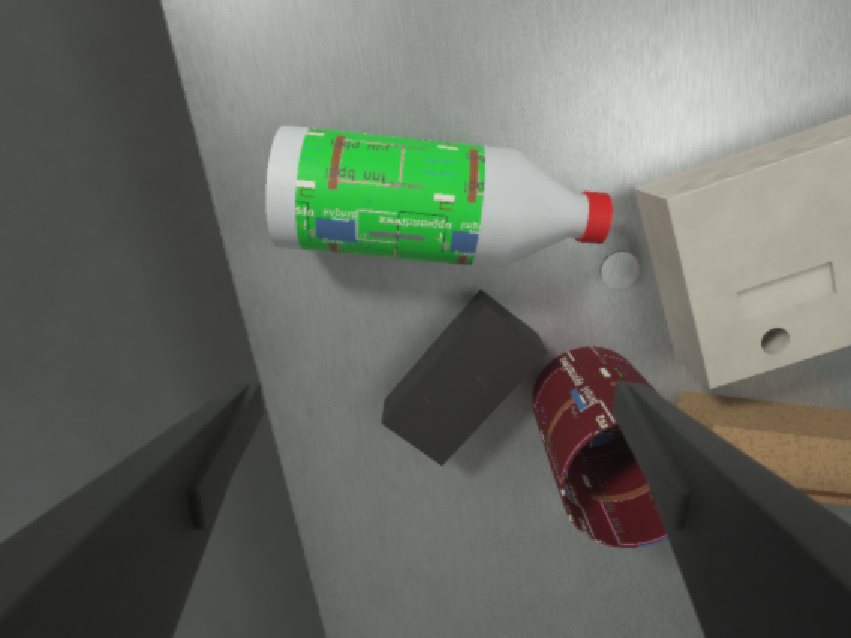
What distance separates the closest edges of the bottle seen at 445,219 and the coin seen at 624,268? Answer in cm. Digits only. 3.5
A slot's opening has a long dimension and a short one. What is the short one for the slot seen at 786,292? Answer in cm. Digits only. 2.1
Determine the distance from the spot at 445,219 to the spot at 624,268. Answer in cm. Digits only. 14.6
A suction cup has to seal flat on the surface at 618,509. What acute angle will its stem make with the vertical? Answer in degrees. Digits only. 89
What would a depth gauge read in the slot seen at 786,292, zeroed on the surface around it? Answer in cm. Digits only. 0.3
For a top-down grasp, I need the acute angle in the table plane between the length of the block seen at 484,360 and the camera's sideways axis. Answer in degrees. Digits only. 51
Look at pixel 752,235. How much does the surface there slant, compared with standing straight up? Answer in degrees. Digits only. 90
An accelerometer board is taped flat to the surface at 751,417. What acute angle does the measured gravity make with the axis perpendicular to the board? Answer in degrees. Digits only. 90
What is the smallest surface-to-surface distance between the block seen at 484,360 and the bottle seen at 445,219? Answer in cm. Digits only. 2.5
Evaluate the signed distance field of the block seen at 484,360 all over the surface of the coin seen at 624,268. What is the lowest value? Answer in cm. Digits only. 5.6
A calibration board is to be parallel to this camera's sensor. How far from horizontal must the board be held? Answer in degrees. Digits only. 20
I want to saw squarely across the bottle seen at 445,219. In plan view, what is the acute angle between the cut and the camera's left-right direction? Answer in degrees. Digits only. 84
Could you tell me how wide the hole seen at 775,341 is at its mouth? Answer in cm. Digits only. 1.7
